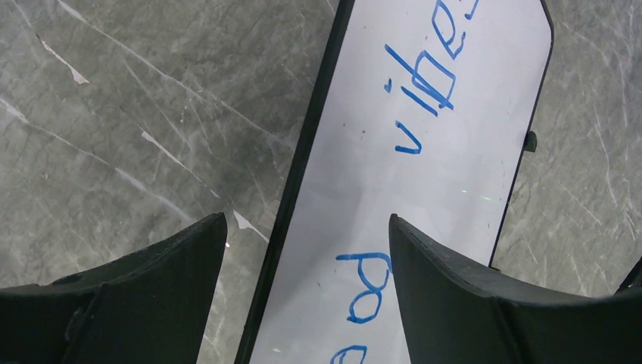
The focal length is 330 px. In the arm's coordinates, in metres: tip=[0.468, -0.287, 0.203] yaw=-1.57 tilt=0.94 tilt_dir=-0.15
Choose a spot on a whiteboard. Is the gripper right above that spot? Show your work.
Whiteboard: pixel (426, 109)
Going straight down, the gripper lands at: (305, 221)
Offset right in the image ≈ 0.082 m
Offset up in the image ≈ 0.067 m
Image right, in the arm's axes = (cos(yaw), sin(yaw)) = (cos(-1.57), sin(-1.57)) = (0.001, -1.000)
Image up, in the arm's axes = (-sin(yaw), cos(yaw)) = (1.000, 0.001)
Move = offset right × image right + offset up × image up = 0.082 × (0.001, -1.000) + 0.067 × (1.000, 0.001) = (0.067, -0.082) m
Goal = tip + move = (0.468, -0.287) + (0.067, -0.082) = (0.535, -0.369) m
Distance to move = √(0.067² + (-0.082)²) = 0.106 m
Lined up (within 0.02 m)? 0.106 ≥ 0.02, so no
